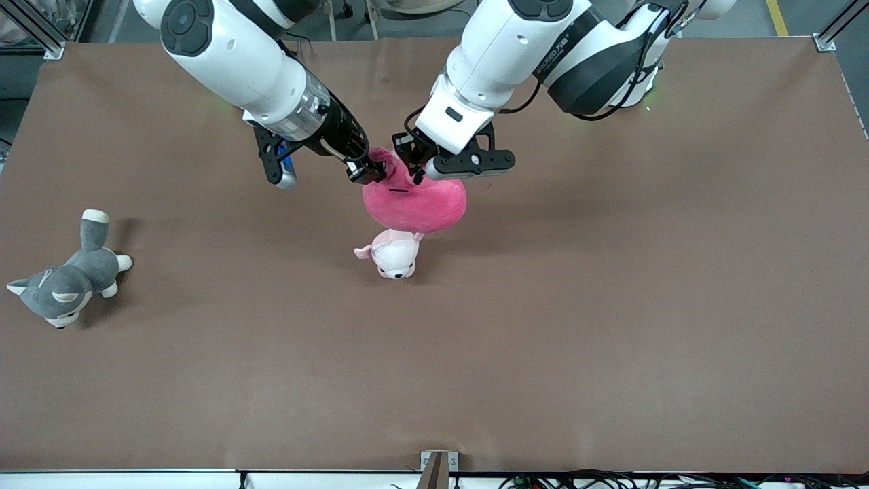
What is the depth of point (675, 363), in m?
1.025
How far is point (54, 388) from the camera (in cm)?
102.5
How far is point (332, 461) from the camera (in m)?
0.969
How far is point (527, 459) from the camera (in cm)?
96.0
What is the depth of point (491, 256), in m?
1.124
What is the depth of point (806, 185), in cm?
118.7
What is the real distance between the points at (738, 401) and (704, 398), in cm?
7.4
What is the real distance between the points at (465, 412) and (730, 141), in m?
1.020
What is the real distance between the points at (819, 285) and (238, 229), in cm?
144.5
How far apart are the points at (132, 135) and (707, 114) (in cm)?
163.2
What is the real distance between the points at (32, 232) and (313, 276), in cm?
75.6
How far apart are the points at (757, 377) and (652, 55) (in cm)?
79.7
